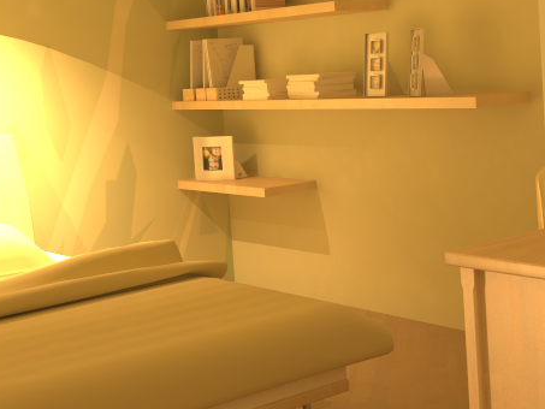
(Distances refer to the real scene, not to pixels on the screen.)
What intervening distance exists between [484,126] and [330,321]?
4.57ft

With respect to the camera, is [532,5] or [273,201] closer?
[532,5]

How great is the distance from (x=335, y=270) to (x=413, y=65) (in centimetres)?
125

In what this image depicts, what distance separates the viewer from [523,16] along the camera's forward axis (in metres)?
3.87

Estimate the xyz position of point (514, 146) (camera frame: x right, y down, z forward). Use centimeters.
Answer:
(92, -22, 401)

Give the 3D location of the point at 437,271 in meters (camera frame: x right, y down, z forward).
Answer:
(0.69, 0.28, 4.45)

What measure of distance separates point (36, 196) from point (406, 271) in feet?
5.70

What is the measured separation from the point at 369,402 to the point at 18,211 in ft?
6.48

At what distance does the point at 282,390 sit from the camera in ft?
9.92

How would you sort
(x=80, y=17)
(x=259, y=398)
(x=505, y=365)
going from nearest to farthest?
(x=505, y=365)
(x=259, y=398)
(x=80, y=17)

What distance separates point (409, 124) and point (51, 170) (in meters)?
1.72

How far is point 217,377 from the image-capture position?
2829mm

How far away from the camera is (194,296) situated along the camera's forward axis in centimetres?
342

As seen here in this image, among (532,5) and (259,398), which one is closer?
(259,398)

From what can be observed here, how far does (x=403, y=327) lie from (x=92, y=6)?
83.5 inches

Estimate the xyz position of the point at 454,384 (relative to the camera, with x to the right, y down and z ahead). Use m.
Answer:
(0.63, 0.62, 3.69)

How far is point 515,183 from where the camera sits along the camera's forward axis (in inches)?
159

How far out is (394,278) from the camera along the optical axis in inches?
184

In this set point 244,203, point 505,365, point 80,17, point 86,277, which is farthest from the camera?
point 244,203

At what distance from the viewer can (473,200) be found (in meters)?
4.22

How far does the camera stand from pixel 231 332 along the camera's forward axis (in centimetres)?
293

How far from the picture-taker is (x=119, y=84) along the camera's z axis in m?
5.24
